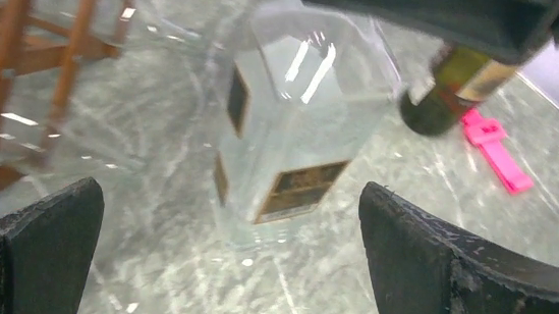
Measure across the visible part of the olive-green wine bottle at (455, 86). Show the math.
True size ≈ 6.8 cm
Endpoints: (433, 59), (473, 108)
Size in the image = √((473 - 433)² + (108 - 59)²) = 63 px
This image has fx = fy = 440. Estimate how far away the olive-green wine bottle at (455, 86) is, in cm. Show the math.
Depth = focal length × true size / size in the image = 440 × 6.8 / 63 = 47.5 cm
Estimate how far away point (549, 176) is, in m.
0.543
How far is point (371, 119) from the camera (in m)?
0.208
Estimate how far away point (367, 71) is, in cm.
19.9
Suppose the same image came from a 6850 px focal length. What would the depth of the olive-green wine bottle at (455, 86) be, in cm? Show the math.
Depth = focal length × true size / size in the image = 6850 × 6.8 / 63 = 739.4 cm
